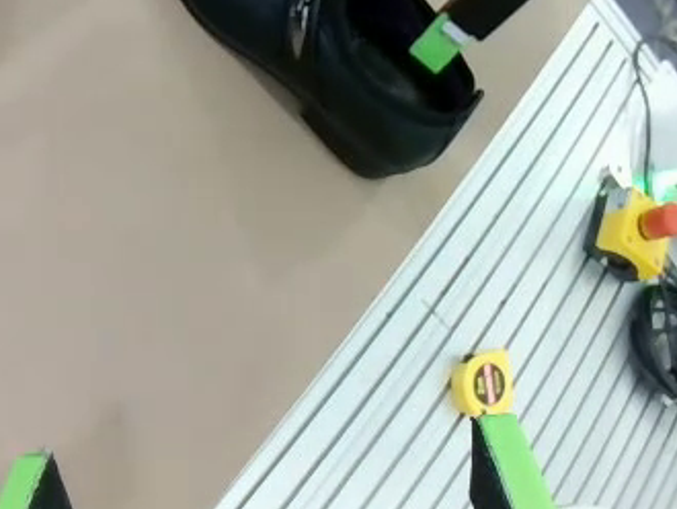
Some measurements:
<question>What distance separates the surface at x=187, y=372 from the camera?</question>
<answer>42.0cm</answer>
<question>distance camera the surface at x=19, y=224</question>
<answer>38.4cm</answer>
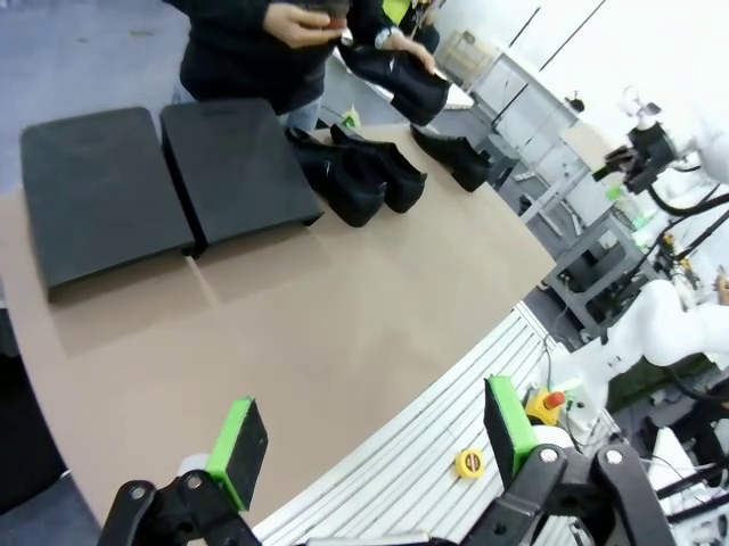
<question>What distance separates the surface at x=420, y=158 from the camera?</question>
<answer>107.9cm</answer>
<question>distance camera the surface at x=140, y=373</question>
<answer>45.1cm</answer>
